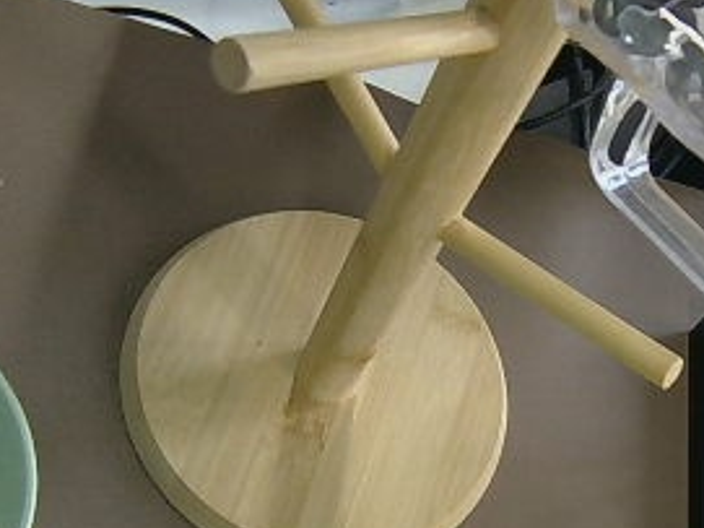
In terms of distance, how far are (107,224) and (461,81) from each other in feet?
0.744

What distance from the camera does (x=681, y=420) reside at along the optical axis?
512 mm

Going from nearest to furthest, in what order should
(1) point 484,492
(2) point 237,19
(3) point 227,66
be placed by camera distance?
(3) point 227,66 < (1) point 484,492 < (2) point 237,19

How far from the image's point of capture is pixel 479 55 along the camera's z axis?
28.8cm

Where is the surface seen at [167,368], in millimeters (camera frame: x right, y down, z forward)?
(-67, 38, 452)

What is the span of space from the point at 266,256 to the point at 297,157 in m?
0.060

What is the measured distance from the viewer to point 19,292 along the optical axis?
0.464m

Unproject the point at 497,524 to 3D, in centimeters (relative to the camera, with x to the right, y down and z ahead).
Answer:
(5.7, 10.2, 46.4)

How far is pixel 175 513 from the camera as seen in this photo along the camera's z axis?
43.5 cm

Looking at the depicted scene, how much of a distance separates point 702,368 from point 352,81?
0.783ft

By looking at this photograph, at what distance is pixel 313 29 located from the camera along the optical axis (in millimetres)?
238

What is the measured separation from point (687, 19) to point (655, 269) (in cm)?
33.2

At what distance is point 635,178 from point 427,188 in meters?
0.076

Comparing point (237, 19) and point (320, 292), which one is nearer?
point (320, 292)

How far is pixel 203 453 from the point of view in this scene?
438 millimetres

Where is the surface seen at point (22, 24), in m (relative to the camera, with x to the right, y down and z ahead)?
(-0.132, -0.095, 0.525)

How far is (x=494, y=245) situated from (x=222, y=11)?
385 mm

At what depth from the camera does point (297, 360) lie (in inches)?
18.36

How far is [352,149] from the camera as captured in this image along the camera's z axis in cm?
53.7

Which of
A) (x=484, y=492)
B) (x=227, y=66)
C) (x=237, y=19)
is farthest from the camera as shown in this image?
(x=237, y=19)

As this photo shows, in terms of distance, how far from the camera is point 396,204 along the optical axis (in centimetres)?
34.8

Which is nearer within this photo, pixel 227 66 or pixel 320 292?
pixel 227 66
